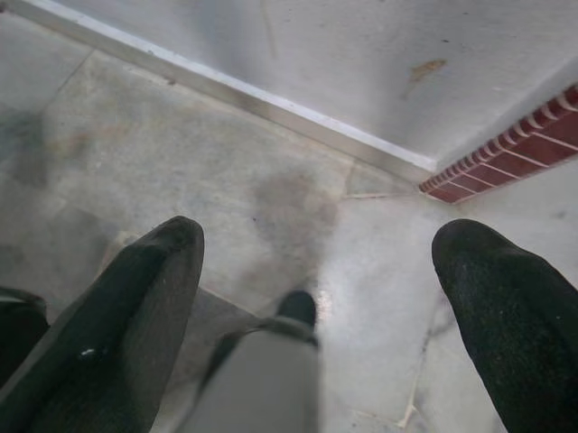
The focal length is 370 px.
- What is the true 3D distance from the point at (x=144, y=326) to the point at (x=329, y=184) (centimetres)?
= 61.9
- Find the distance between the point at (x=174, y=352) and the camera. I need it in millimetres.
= 84
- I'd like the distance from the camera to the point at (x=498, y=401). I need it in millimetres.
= 74
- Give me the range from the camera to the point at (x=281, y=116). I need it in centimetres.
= 64.5
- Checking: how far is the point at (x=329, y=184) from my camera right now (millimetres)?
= 672
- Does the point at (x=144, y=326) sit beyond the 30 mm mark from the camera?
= yep
